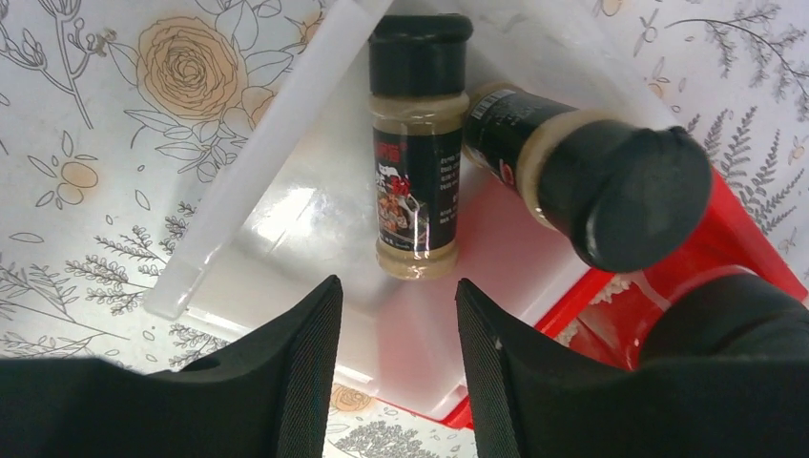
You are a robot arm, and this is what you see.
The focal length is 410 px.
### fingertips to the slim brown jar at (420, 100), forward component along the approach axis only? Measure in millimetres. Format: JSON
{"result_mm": 49}

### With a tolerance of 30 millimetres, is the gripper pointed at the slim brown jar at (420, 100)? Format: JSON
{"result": false}

